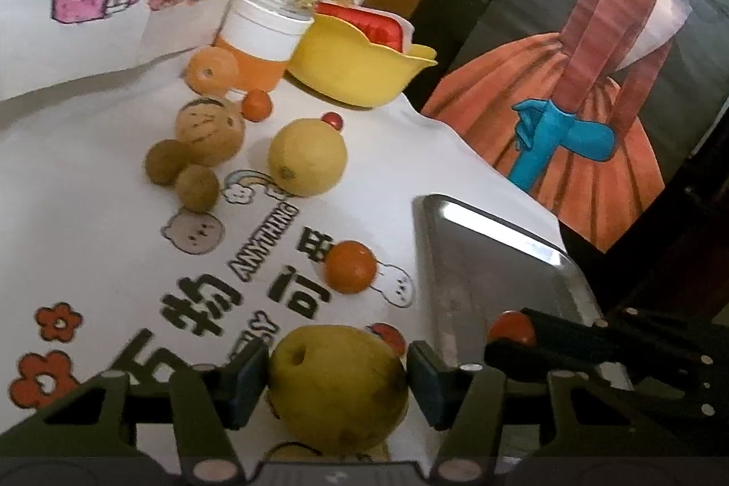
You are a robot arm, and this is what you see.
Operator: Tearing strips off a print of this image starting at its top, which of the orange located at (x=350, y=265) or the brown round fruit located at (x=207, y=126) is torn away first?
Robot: The brown round fruit
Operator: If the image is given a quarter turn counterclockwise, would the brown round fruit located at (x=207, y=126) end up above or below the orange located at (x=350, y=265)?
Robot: Below
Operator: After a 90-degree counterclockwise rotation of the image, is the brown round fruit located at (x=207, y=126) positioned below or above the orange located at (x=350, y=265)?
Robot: Below
